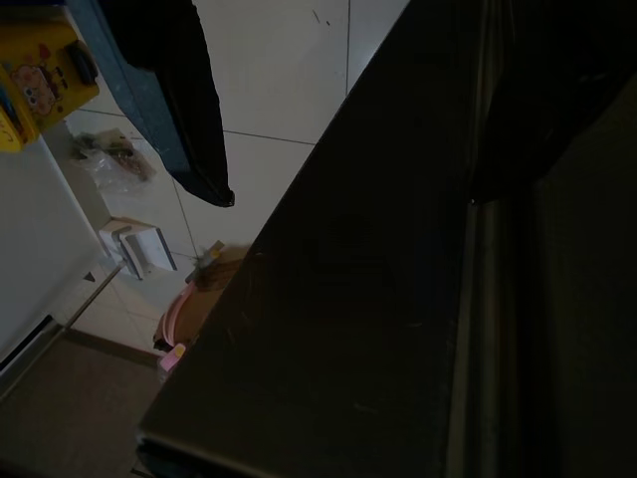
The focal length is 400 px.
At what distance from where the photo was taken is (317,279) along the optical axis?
0.088m

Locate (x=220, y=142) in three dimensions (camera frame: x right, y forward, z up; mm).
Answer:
(-25, 103, 26)

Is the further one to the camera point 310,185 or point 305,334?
point 310,185

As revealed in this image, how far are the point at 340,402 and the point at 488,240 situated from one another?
57mm

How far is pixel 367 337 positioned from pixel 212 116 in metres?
0.061

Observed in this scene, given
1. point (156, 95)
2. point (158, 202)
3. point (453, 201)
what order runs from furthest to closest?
point (158, 202)
point (453, 201)
point (156, 95)

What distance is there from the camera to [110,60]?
6.4 cm

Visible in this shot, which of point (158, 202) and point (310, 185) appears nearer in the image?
point (310, 185)

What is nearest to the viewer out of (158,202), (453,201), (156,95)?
(156,95)

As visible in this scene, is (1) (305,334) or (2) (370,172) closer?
(1) (305,334)

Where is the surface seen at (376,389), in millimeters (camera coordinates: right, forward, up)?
(11, 71, -27)

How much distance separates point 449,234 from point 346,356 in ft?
0.132

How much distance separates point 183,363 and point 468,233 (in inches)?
2.86

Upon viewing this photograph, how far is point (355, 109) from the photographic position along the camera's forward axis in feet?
0.464

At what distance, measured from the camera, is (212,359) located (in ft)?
0.255

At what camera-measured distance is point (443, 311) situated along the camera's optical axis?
0.081 meters

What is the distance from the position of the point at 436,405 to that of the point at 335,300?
28mm

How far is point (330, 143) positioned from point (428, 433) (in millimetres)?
88

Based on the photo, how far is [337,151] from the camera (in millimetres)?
122

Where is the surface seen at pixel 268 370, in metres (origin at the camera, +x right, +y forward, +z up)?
(-0.009, 0.075, -0.025)

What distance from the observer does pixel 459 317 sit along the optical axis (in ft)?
0.270

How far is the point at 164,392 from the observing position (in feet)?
0.244

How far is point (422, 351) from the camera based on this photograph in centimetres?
7.5
